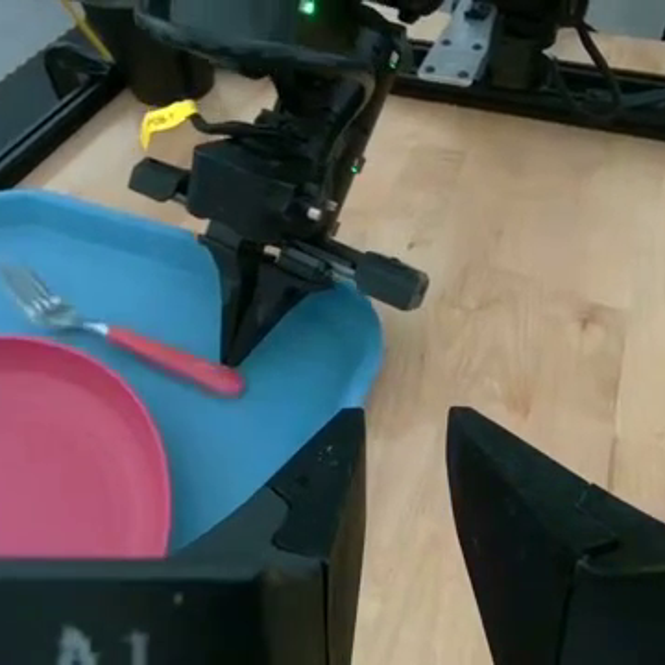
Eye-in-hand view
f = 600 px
Let me know the depth of the tray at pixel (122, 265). (in inches) Round it.
Depth: 17 inches.

How far left/right must the TCP travel to sit in line with the fork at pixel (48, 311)? (in inches) Round it.
That's 8 inches to the left.

What is the remaining forward travel for the fingers to reach the fork? (in inches) Round it.
11 inches from the fingertips.

